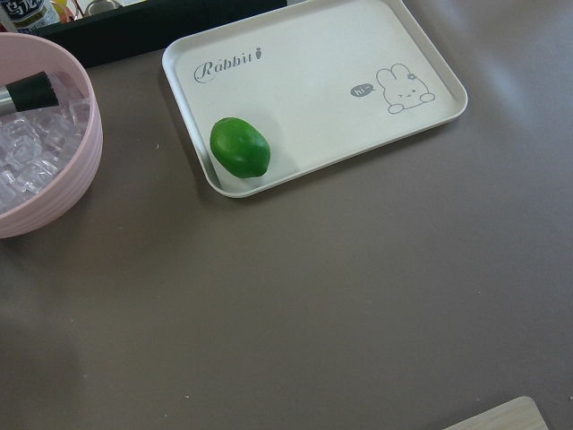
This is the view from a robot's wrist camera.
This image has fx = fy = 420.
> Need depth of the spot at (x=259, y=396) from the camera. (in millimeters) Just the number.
345
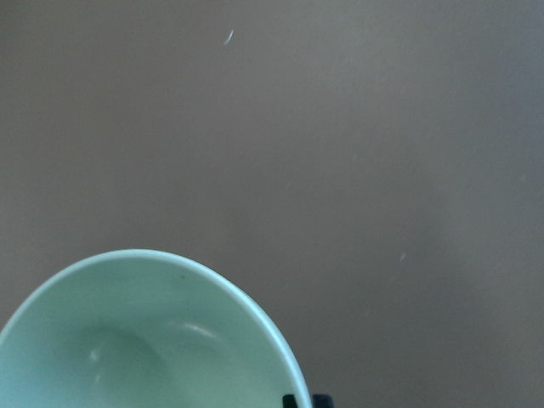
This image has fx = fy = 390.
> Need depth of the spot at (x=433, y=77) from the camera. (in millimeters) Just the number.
234
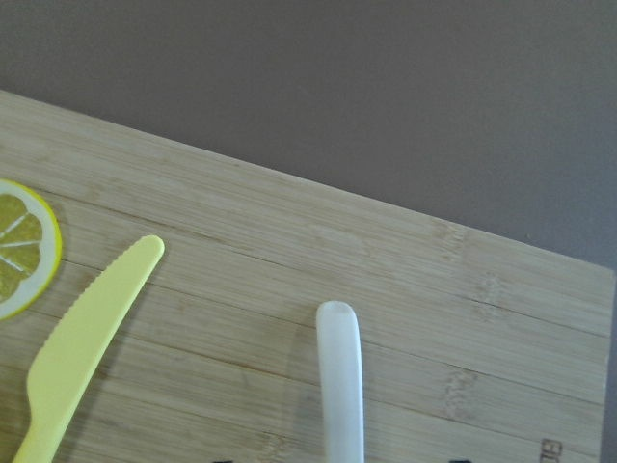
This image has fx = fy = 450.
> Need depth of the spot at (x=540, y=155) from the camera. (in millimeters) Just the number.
233
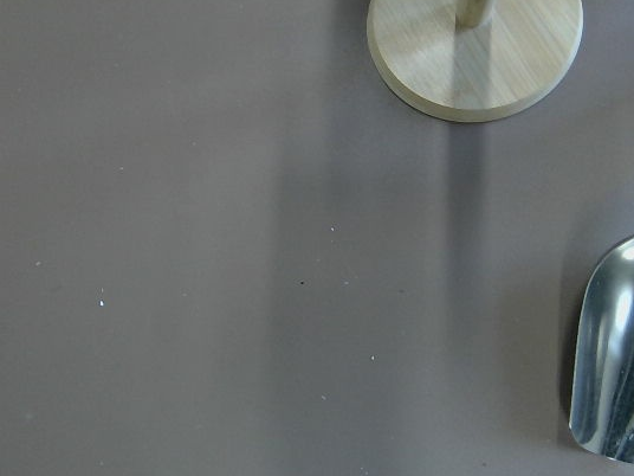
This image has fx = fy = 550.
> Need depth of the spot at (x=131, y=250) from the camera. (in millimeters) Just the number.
406
